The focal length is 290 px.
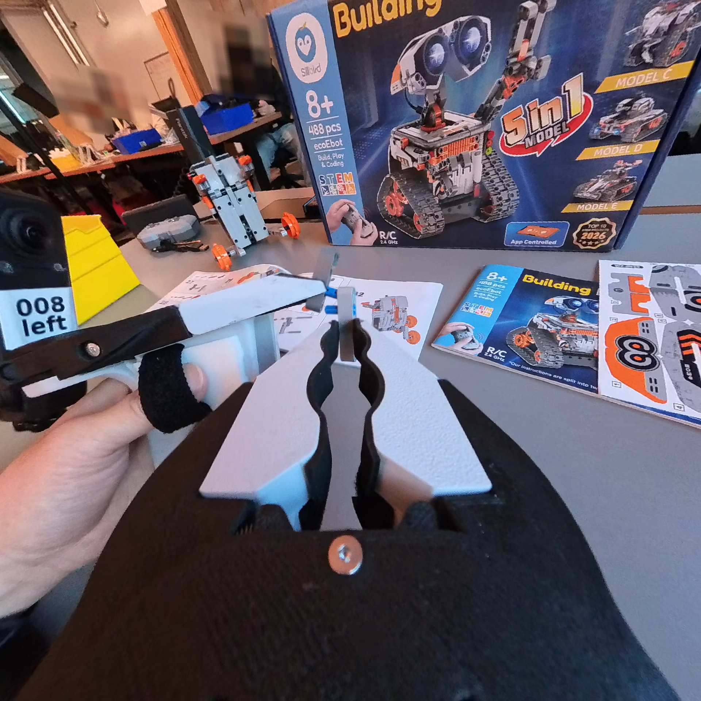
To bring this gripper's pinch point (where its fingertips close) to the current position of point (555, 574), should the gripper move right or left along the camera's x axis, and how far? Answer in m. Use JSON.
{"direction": "right", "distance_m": 0.037}

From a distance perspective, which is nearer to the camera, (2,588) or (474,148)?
(2,588)

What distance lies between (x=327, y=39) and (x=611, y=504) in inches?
15.53

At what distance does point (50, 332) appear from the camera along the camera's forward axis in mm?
168

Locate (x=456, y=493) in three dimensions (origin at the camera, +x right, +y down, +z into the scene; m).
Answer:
(0.023, 0.031, 0.064)

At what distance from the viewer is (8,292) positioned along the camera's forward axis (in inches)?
5.77

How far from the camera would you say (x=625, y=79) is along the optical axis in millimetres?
201

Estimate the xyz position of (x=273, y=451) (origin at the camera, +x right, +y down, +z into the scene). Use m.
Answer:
(-0.019, 0.025, 0.073)

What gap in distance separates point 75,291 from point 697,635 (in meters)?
0.597

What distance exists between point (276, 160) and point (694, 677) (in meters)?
3.193

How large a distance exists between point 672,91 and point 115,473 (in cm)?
40.7

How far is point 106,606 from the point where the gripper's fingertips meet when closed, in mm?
125

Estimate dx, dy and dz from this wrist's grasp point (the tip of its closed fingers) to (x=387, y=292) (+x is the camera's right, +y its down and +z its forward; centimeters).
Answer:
(4.1, -4.8, 15.6)

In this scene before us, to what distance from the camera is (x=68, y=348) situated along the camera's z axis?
0.119 metres

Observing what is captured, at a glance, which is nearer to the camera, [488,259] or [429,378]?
[429,378]

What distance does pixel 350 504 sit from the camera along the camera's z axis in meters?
0.171

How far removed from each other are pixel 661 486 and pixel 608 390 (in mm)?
57

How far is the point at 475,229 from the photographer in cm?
31.5

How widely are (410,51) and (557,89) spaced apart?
11.7 centimetres

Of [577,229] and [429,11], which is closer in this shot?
[429,11]

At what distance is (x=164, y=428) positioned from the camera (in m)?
0.134

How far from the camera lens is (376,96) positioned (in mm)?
270

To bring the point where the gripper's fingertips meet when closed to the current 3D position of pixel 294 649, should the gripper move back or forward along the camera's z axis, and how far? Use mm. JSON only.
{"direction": "back", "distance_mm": 113}

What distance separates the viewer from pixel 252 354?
0.475ft

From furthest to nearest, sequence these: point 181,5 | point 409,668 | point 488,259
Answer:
point 181,5, point 488,259, point 409,668

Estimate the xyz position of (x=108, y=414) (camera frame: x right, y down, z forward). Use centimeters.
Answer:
(-10.9, 2.9, 13.2)

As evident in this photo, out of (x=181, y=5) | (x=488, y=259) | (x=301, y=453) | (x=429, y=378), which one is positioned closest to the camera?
(x=301, y=453)
